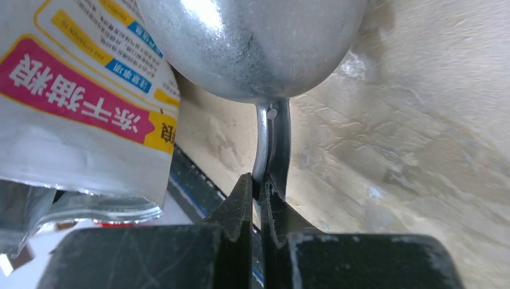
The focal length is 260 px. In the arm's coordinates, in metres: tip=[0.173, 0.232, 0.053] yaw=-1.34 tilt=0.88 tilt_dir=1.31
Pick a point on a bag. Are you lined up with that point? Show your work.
Bag: at (78, 90)
Going straight down, the gripper lands at: (308, 165)
Error right in the image ~ -0.098 m
Error up in the image ~ 0.052 m
Image right, in the arm's axes = (cos(yaw), sin(yaw)) = (cos(-1.34), sin(-1.34)) = (0.229, -0.973)
Image up, in the arm's axes = (-sin(yaw), cos(yaw)) = (0.973, 0.229)
Move = error right * image right + error up * image up = -0.098 * (0.229, -0.973) + 0.052 * (0.973, 0.229) = (0.028, 0.107) m
Target = tip + move = (0.173, 0.232) + (0.028, 0.107) = (0.201, 0.339) m
Distance to move = sqrt(0.028**2 + 0.107**2) = 0.111 m
Lined up (within 0.02 m)? 0.111 >= 0.02, so no
